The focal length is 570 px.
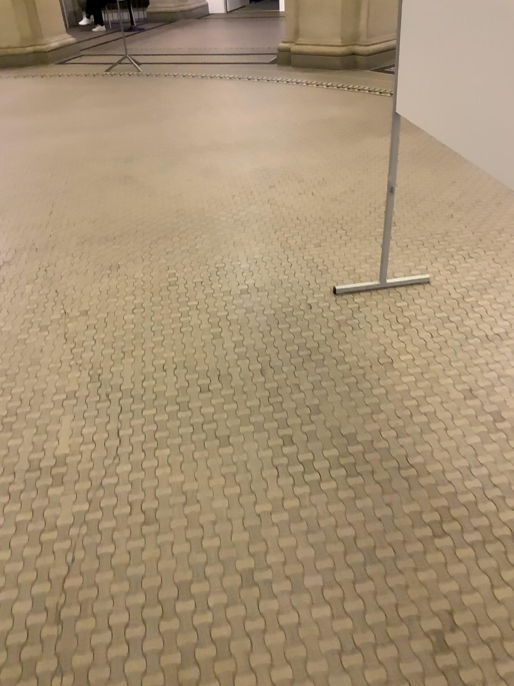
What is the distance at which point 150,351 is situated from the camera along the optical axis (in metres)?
2.21

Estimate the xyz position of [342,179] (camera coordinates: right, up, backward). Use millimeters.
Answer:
(557, 1000, -3643)

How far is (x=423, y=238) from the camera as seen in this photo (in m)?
2.86

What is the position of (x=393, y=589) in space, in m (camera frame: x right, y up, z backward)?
(0.33, -0.61, -1.36)

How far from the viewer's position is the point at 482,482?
1.59m

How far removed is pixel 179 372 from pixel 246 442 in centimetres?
45

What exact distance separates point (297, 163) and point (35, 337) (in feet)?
7.60

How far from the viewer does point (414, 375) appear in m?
2.00

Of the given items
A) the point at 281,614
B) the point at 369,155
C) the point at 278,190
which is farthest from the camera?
the point at 369,155

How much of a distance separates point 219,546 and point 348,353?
0.91 m

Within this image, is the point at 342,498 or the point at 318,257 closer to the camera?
the point at 342,498

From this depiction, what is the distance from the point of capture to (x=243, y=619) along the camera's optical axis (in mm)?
1317

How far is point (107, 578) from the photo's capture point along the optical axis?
4.69ft

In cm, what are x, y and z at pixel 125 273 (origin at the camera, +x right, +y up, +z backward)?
(-63, 30, -275)

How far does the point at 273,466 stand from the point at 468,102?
45.4 inches

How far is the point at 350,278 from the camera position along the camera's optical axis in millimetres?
2598

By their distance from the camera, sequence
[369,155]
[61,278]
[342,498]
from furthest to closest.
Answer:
[369,155]
[61,278]
[342,498]

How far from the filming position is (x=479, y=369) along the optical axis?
199 centimetres

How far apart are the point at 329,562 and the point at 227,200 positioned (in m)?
2.46

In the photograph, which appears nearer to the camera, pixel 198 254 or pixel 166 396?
pixel 166 396

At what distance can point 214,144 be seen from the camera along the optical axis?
4.39 metres

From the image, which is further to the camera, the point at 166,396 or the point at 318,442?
the point at 166,396

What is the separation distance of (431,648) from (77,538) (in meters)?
0.92
